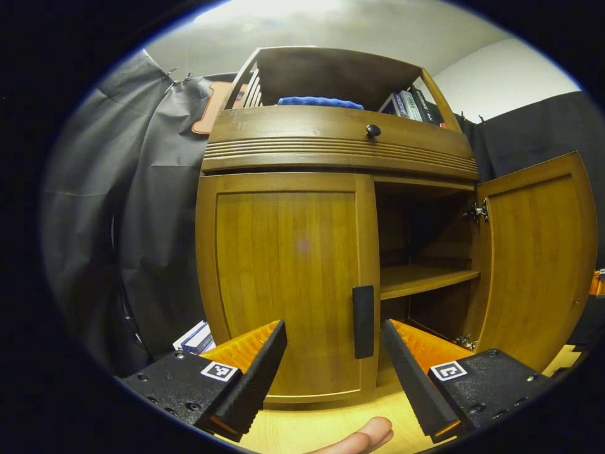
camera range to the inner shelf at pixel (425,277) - 0.351 metres.
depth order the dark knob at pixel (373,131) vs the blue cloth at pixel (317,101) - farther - The blue cloth.
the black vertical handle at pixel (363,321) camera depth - 0.234 metres.
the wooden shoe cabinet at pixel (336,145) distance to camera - 0.288 metres.
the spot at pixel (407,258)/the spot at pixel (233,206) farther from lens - The spot at pixel (407,258).
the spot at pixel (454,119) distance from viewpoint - 0.337 metres.
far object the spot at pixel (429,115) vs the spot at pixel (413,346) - The spot at pixel (429,115).
